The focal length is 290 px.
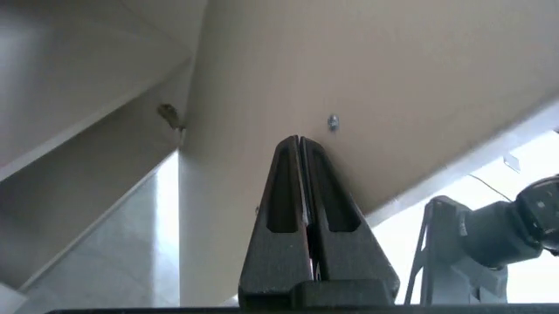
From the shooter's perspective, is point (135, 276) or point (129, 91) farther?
point (135, 276)

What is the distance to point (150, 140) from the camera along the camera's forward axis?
664mm

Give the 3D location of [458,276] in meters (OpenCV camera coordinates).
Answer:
(0.227, 0.145, 0.355)

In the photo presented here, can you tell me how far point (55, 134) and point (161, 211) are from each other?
42.3cm

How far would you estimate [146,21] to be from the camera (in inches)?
18.34

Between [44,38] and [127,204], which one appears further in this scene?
[127,204]

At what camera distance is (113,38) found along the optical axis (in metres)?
0.427

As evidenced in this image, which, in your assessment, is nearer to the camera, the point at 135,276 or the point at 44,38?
the point at 44,38

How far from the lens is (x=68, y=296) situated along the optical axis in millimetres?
563

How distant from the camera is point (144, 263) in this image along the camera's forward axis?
2.119 ft

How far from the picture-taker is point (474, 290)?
349 mm

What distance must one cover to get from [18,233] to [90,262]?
157 millimetres

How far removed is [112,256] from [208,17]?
53.6cm

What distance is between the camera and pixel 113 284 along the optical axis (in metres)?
0.604

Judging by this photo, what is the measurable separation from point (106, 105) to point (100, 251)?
0.410 meters

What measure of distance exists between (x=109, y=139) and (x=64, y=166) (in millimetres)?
103

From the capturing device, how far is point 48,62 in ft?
1.213

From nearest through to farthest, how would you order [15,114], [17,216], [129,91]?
1. [15,114]
2. [129,91]
3. [17,216]

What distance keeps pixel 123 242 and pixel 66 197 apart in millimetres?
163

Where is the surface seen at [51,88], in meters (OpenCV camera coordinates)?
(-0.282, -0.090, 0.350)

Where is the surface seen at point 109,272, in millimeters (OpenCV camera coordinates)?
(-364, 241, 609)

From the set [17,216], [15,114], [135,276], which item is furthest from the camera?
[135,276]

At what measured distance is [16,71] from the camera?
0.348 m
